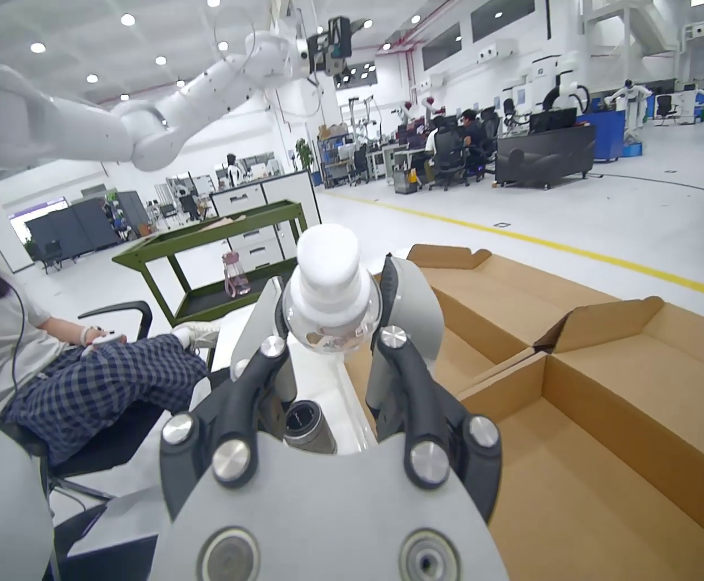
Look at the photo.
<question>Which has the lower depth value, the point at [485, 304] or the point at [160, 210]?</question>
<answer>the point at [485, 304]</answer>
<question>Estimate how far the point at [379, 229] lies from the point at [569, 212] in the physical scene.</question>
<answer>1.90 m</answer>
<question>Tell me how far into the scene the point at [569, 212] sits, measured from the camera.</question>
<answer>2.45 m</answer>
